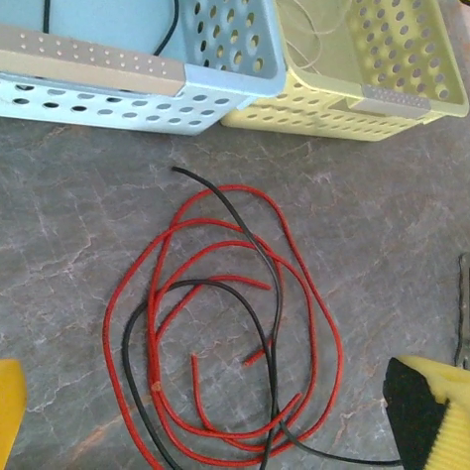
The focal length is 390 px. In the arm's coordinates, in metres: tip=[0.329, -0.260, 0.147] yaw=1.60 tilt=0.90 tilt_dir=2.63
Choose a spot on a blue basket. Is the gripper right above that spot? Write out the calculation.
Blue basket: pixel (213, 85)
Going straight down, the gripper lands at: (66, 361)
Offset right in the picture ≈ 0.036 m
Offset up in the picture ≈ 0.125 m
Picture right, in the arm's axes = (cos(yaw), sin(yaw)) = (cos(1.60), sin(1.60)) = (-0.029, 1.000)
Picture up, in the arm's axes = (-sin(yaw), cos(yaw)) = (-1.000, -0.029)
Move = offset right × picture right + offset up × picture up = 0.036 × (-0.029, 1.000) + 0.125 × (-1.000, -0.029) = (-0.126, 0.032) m
New position = tip + move = (0.329, -0.260) + (-0.126, 0.032) = (0.203, -0.228) m
Distance to move = √((-0.126)² + 0.032²) = 0.130 m
Lined up (within 0.02 m)? 0.130 ≥ 0.02, so no
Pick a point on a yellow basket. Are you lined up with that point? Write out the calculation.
Yellow basket: pixel (394, 70)
Going straight down, the gripper lands at: (66, 361)
Offset right in the picture ≈ 0.272 m
Offset up in the picture ≈ 0.259 m
Picture right, in the arm's axes = (cos(yaw), sin(yaw)) = (cos(1.60), sin(1.60)) = (-0.029, 1.000)
Picture up, in the arm's axes = (-sin(yaw), cos(yaw)) = (-1.000, -0.029)
Move = offset right × picture right + offset up × picture up = 0.272 × (-0.029, 1.000) + 0.259 × (-1.000, -0.029) = (-0.267, 0.264) m
New position = tip + move = (0.329, -0.260) + (-0.267, 0.264) = (0.062, 0.004) m
Distance to move = √((-0.267)² + 0.264²) = 0.375 m
Lined up (within 0.02 m)? 0.375 ≥ 0.02, so no
